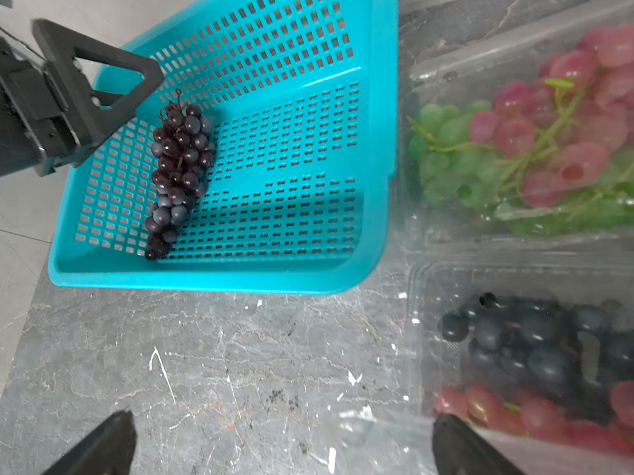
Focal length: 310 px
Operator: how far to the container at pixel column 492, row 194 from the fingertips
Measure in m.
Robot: 0.166 meters in a straight line.
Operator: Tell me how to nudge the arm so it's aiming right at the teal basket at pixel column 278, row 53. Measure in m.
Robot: Needs 0.013 meters to the left and 0.116 meters up to point at the teal basket at pixel column 278, row 53.
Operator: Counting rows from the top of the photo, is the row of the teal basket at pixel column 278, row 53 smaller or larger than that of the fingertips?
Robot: The row number is smaller for the teal basket at pixel column 278, row 53.
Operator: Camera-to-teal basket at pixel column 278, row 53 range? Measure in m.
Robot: Depth: 0.315 meters.
